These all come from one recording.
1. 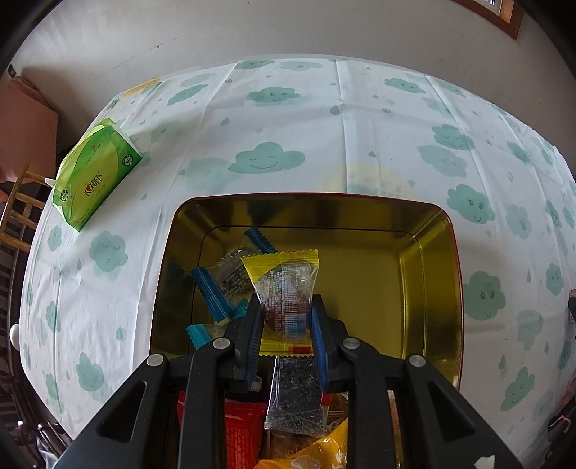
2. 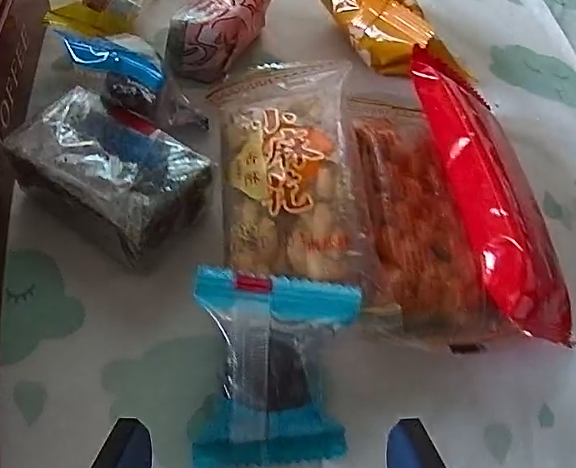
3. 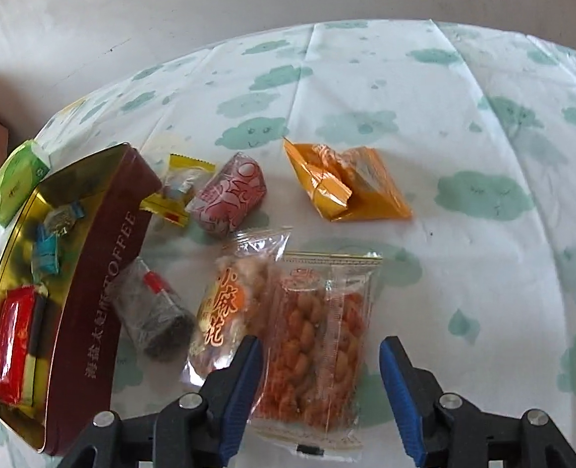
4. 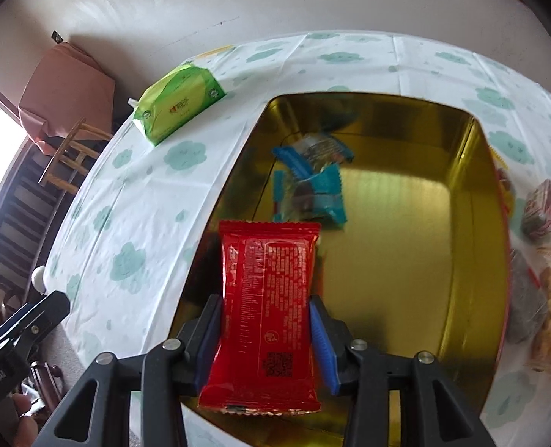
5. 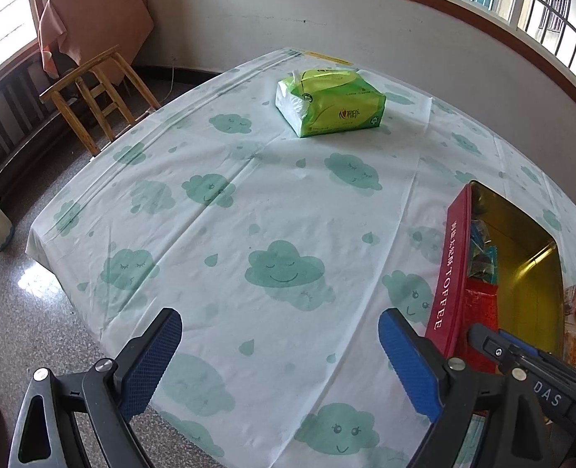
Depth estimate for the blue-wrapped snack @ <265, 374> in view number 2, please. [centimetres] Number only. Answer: 12.7
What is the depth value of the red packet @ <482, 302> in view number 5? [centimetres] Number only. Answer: 17.6
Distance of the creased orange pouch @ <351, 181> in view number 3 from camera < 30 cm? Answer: yes
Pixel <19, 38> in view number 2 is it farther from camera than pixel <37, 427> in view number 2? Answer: yes
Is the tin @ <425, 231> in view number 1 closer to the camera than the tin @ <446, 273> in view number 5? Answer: yes
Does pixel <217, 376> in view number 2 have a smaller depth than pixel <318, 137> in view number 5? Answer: yes
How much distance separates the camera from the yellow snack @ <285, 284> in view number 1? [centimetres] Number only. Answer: 11.0
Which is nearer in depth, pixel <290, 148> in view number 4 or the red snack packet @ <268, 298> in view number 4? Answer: red snack packet @ <268, 298> in view number 4
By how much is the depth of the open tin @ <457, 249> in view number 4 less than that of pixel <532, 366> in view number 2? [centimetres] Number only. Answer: 3.8
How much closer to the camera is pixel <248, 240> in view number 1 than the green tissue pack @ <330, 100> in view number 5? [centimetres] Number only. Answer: 13.9
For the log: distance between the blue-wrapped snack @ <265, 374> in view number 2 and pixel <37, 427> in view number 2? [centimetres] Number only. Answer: 7.2
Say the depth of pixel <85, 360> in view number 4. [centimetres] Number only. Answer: 18.2
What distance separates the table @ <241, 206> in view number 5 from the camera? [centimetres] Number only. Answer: 25.8
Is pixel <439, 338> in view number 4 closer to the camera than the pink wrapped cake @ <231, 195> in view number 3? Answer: yes
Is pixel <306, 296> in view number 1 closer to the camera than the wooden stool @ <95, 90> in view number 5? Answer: yes
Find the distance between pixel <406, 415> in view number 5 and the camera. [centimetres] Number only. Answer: 15.4
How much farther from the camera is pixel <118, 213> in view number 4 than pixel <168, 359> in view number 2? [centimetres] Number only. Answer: 12.2
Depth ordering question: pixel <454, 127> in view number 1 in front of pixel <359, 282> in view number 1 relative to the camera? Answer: no
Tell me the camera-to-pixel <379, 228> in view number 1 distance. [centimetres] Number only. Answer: 15.6
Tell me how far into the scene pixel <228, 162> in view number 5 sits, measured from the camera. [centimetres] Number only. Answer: 29.2
